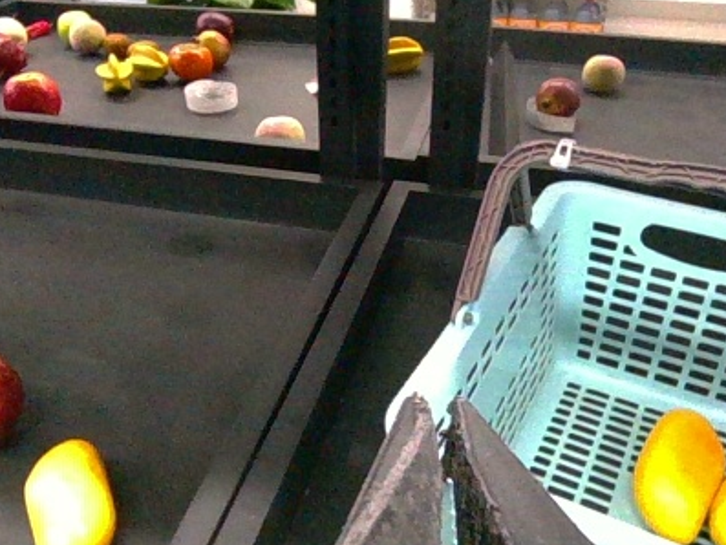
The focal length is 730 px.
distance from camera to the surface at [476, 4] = 81.5 cm
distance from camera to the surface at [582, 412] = 66.8 cm
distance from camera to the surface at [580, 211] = 64.8 cm
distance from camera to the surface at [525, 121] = 131.7 cm
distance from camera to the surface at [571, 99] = 129.9 cm
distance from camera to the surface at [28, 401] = 68.1 cm
